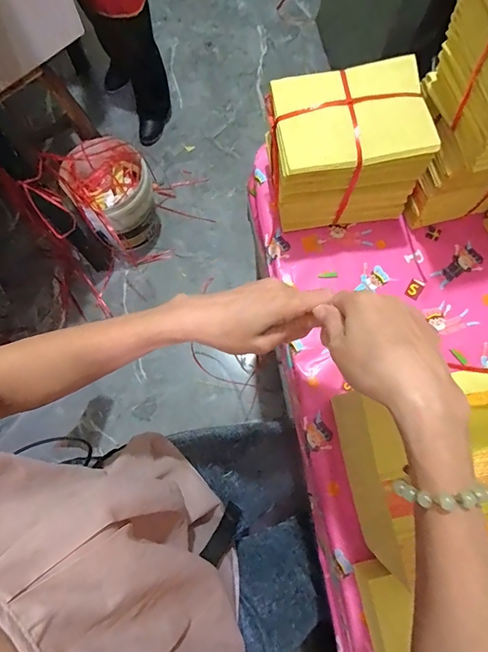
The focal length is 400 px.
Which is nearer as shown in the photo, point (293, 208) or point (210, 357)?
point (293, 208)

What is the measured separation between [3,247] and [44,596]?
133.9 cm

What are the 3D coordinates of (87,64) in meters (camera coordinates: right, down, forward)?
(-0.583, -0.971, 1.474)

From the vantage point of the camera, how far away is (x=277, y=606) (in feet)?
1.806

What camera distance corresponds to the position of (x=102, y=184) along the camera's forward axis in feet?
3.945

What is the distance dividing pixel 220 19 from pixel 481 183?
153.1 cm

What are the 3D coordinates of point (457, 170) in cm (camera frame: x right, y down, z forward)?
(23.4, -17.0, 43.3)

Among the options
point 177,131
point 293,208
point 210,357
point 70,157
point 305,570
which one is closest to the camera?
point 293,208

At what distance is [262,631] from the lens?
0.526m

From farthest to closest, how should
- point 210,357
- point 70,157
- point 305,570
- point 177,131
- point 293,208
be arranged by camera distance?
1. point 177,131
2. point 210,357
3. point 70,157
4. point 305,570
5. point 293,208

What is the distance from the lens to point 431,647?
0.717ft

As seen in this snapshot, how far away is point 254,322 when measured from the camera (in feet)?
1.072

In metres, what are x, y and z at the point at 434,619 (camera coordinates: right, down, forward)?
(0.105, 0.161, 0.218)

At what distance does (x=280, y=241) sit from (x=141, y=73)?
52.29 inches

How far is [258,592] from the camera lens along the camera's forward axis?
550mm

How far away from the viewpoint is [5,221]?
1.369 metres

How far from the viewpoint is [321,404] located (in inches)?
18.73

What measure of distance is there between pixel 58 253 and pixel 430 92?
3.936 feet

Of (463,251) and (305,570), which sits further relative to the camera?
(305,570)

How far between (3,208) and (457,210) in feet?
4.632

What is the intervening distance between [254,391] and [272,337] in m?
0.909

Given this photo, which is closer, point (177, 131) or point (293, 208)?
point (293, 208)

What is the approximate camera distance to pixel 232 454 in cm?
61.5
